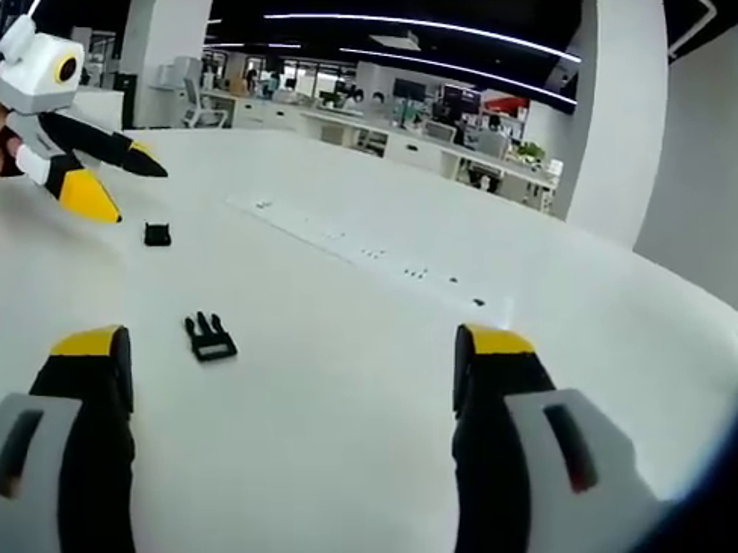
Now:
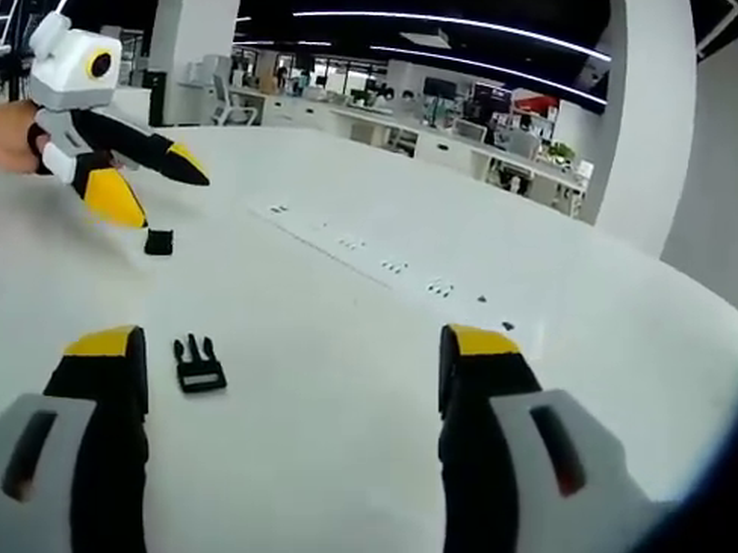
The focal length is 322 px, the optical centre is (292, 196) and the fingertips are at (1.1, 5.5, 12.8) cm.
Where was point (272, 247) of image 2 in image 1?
[259, 239]
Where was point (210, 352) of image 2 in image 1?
[218, 326]
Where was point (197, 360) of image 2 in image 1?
[207, 333]
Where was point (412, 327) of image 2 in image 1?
[398, 311]
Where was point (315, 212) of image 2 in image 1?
[295, 208]
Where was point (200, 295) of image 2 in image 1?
[192, 284]
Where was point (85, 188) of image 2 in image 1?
[60, 188]
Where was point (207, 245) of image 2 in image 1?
[199, 238]
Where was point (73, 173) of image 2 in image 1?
[47, 174]
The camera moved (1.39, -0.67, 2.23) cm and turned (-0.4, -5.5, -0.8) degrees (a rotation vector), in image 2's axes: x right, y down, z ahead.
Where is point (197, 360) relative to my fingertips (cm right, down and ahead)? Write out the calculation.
In image 1: (207, 333)
Lens distortion: too large to triangulate
Depth by eye ≈ 12.7 cm
Right of the camera ≈ -4.3 cm
Down from the camera ≈ 7.4 cm
Offset = (right, down, depth) − fingertips = (-4.3, 7.4, 12.7) − (1.1, 5.5, 12.8) = (-5.4, 1.9, -0.1) cm
Would closing now pinch that exact spot? no
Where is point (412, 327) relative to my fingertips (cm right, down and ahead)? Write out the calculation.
In image 1: (398, 311)
Lens distortion: too large to triangulate
Depth by eye ≈ 17.6 cm
Right of the camera ≈ 7.3 cm
Down from the camera ≈ 8.0 cm
Offset = (right, down, depth) − fingertips = (7.3, 8.0, 17.6) − (1.1, 5.5, 12.8) = (6.2, 2.5, 4.8) cm
Would closing now pinch that exact spot? no
